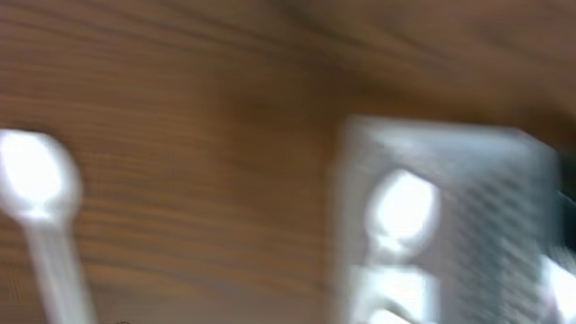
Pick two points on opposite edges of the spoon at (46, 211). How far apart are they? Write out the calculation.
Real size ~ 15.5 cm
Endpoints: (8, 128), (96, 321)
Apparent size = sqrt((96 - 8)**2 + (321 - 128)**2) = 212 px
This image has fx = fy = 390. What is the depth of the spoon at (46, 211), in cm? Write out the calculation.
Distance = focal length * real size / apparent size = 390 * 15.5 / 212 = 28.5 cm
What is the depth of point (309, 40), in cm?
32.9
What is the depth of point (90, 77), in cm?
29.2
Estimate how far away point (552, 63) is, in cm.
37.5
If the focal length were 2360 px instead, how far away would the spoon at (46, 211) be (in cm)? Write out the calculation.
Distance = focal length * real size / apparent size = 2360 * 15.5 / 212 = 172.5 cm
